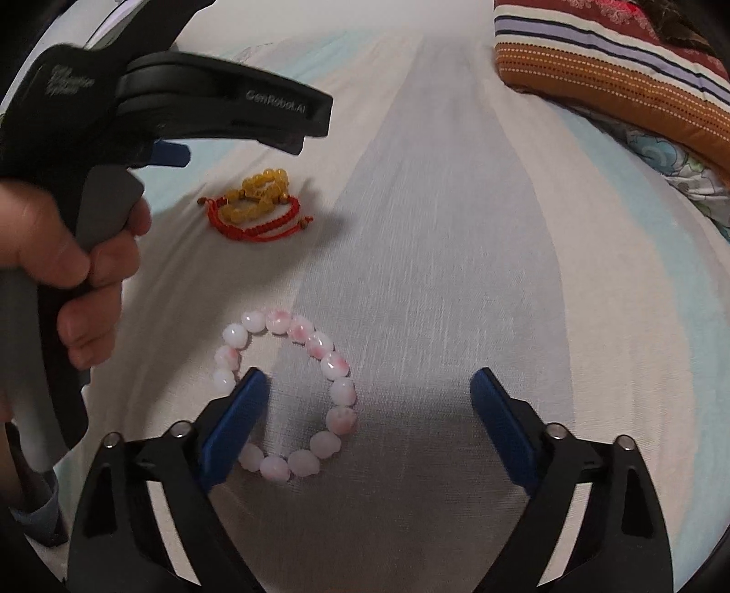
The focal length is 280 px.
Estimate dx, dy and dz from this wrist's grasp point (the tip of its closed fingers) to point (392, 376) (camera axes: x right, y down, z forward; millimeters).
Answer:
(7, -3, -11)

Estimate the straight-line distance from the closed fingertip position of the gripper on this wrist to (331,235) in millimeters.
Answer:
83

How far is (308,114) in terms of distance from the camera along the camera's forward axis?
95 mm

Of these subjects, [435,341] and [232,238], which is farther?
[232,238]

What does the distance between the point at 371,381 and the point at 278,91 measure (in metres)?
0.12

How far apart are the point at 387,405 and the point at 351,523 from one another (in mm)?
54

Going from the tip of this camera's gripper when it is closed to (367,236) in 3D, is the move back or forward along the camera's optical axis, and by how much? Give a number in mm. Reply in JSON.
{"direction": "forward", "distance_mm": 30}

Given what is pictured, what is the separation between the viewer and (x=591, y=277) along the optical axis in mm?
147

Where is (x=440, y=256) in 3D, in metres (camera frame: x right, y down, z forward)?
(0.037, -0.023, 0.153)

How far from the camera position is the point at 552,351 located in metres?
0.12

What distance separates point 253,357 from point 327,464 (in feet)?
0.19

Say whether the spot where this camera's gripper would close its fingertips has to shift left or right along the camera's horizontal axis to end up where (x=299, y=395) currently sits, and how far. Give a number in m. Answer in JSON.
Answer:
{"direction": "left", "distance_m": 0.033}

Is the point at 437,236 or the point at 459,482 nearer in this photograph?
the point at 459,482

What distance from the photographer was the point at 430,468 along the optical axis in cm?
9.7

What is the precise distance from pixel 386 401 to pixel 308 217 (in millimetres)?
114

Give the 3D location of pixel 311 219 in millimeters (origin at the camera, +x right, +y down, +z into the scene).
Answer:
(-37, -47, 162)

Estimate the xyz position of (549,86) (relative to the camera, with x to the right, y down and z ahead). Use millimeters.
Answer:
(354, -425, 358)

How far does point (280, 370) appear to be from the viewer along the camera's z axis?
0.12m

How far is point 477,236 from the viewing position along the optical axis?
0.16m

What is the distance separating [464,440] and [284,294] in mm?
110

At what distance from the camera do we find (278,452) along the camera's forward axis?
0.325 feet

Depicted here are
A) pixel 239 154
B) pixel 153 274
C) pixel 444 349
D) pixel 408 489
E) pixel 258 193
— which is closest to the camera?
pixel 408 489

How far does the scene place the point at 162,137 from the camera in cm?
6.1

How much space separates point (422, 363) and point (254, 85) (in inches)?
5.19

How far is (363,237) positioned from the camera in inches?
6.28

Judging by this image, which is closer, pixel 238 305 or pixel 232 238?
pixel 238 305

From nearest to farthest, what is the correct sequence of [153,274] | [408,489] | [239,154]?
[408,489]
[153,274]
[239,154]
